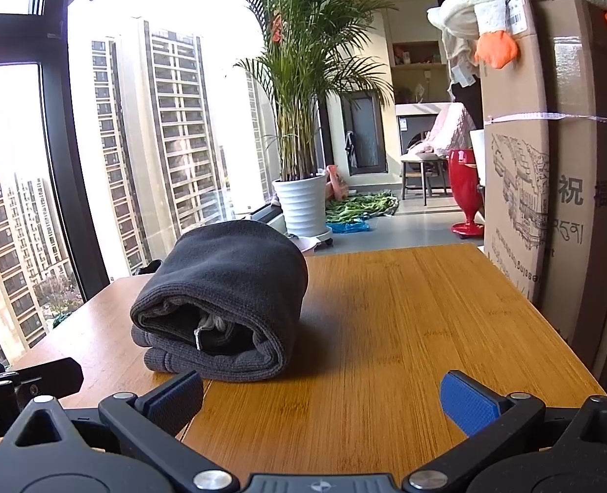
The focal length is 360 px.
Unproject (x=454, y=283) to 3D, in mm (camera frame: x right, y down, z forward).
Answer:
(152, 35, 346)

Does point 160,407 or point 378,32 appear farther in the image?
point 378,32

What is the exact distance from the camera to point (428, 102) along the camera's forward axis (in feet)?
12.470

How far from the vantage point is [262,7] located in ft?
6.658

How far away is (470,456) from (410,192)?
3.567 meters

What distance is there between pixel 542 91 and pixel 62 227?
4.061 feet

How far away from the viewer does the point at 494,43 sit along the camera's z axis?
45.9 centimetres

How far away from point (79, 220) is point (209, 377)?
960 mm

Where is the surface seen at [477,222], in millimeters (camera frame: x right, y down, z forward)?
(1065, -164, 2081)

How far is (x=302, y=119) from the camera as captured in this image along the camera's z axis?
6.926 feet

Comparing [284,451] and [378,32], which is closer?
[284,451]

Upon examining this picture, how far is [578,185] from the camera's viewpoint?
437 millimetres

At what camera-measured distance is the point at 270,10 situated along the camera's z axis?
80.16 inches

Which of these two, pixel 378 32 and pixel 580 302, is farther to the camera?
pixel 378 32

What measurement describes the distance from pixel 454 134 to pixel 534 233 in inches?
103.24

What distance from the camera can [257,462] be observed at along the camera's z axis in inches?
6.68

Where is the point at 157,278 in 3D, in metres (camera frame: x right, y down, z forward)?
(-0.112, 0.022, 0.265)

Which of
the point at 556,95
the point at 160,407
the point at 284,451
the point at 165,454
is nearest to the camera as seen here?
the point at 165,454

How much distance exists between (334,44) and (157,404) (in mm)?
2255

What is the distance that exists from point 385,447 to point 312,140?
2.134 metres

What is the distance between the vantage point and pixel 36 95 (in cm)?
84.4

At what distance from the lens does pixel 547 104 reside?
1.388 feet

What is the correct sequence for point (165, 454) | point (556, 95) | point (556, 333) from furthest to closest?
1. point (556, 95)
2. point (556, 333)
3. point (165, 454)
